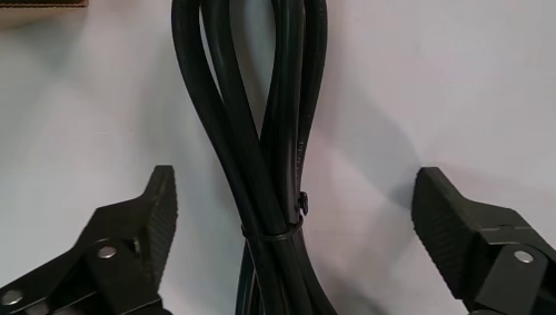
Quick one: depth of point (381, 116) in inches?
Approximately 6 inches
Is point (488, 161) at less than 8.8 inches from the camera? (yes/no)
Yes
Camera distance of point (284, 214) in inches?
Approximately 6 inches
